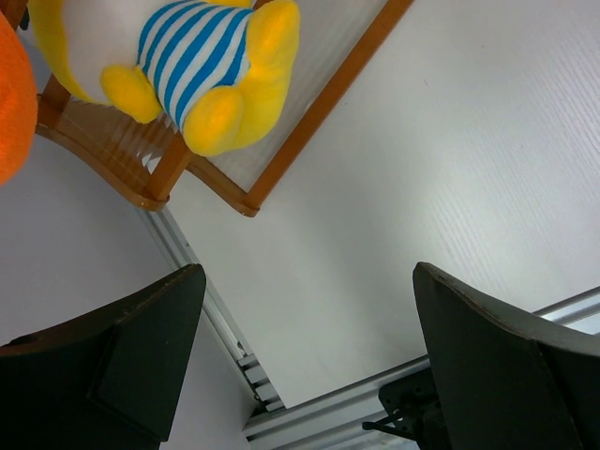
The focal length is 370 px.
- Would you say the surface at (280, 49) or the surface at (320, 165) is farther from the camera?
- the surface at (320, 165)
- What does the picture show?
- Seen between two dark gripper fingers, a pale tabletop holds a wooden rack with a yellow plush toy in it, and part of an orange object shows at the left edge.
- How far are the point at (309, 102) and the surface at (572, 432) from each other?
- approximately 15.4 inches
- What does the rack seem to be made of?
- It seems to be made of brown wood.
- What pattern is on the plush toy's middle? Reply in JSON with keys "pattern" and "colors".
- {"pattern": "stripes", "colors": ["blue", "white"]}
